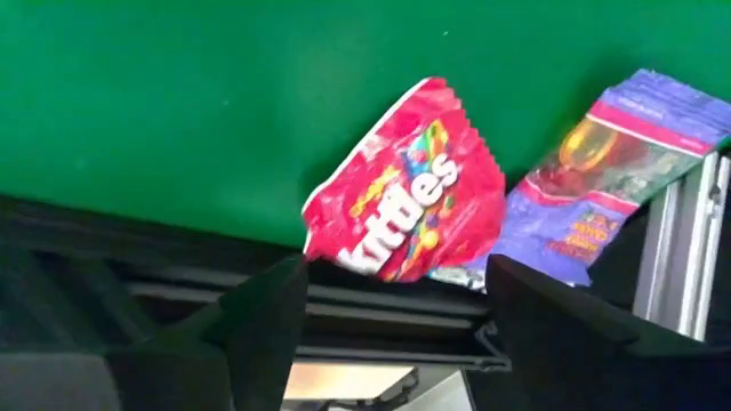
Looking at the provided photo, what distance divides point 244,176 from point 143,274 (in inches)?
2.02

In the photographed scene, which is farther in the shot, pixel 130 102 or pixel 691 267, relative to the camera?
pixel 691 267

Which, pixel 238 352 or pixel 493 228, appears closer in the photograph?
pixel 238 352

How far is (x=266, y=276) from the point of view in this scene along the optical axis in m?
0.087

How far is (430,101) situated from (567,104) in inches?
2.03

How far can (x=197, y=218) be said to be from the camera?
13.4cm

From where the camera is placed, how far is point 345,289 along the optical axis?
16.3 cm

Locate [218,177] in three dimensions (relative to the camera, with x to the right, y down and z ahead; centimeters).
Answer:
(-5.0, -1.0, 12.3)

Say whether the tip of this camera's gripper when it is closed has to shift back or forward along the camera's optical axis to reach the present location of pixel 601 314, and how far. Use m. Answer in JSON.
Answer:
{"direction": "back", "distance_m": 0.041}

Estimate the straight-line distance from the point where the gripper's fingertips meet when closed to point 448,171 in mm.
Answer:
35

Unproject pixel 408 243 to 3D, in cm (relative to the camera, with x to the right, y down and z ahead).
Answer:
(1.3, 1.2, 12.2)

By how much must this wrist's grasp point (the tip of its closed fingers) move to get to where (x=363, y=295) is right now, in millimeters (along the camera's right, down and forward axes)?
(-12, 20, 58)

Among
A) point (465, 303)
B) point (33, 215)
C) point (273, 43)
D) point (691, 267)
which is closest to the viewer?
point (273, 43)

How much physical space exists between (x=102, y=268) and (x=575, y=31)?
0.543 feet

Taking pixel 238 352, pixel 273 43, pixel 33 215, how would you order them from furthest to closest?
pixel 33 215 → pixel 273 43 → pixel 238 352

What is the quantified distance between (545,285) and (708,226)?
117 mm

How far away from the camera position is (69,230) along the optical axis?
11.9cm

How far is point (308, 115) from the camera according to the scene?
11.3 cm

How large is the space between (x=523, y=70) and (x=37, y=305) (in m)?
0.160

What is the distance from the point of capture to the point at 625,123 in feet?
0.398

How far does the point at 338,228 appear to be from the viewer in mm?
119

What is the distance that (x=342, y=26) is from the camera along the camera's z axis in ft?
0.312

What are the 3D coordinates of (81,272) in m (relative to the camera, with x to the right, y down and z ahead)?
(-0.092, 0.020, 0.117)

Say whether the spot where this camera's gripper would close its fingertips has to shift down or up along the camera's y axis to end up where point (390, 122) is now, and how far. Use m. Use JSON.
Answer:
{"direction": "up", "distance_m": 0.045}

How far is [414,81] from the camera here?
110mm
